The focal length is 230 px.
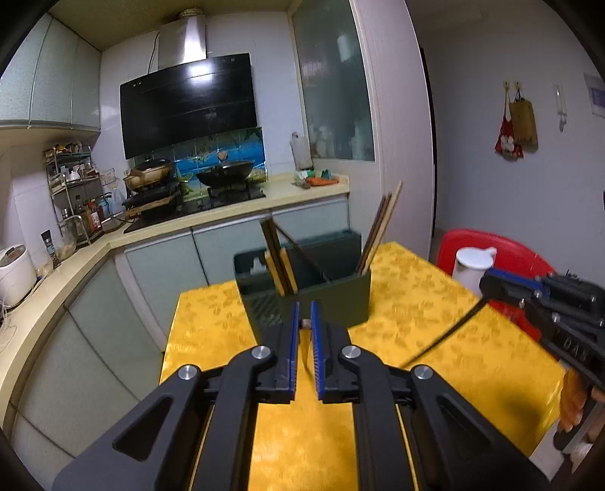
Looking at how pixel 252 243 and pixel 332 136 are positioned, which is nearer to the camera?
pixel 252 243

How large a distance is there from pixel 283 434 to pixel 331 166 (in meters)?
1.237

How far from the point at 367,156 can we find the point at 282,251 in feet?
2.584

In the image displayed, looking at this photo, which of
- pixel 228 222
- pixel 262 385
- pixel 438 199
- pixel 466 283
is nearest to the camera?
pixel 262 385

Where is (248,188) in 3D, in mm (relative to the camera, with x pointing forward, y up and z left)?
(1241, 347, 291)

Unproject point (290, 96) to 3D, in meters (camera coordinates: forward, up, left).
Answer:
(1.331, 1.050, 0.076)

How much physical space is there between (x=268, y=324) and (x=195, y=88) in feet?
4.543

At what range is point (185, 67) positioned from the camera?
93.2 cm

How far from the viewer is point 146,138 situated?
1033 millimetres

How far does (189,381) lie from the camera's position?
61mm

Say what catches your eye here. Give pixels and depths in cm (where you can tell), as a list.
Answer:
- dark green utensil holder (325, 298)
- yellow tablecloth (416, 302): 43.9 cm
- kitchen counter (188, 223): 92.5 cm

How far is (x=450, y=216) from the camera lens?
201.0 cm

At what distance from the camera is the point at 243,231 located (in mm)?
1020

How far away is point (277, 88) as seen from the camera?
1.282 meters

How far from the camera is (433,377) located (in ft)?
0.203

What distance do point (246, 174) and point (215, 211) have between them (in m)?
0.327

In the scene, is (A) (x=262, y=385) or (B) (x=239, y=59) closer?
(A) (x=262, y=385)

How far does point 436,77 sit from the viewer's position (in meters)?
1.483
